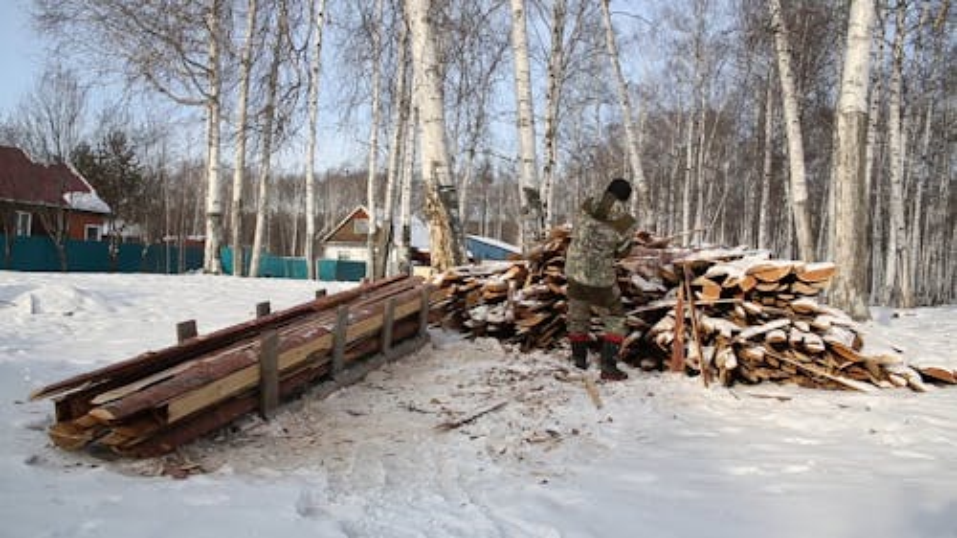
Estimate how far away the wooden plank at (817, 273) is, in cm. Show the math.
Edges: (794, 273), (835, 271)
True size ≈ 33.2 cm
Size in pixels = √((835 - 794)² + (273 - 271)²) = 41 px
Focal length ≈ 620 px
Distance = focal length · true size / size in pixels = 620 · 33.2 / 41 = 502.0 cm
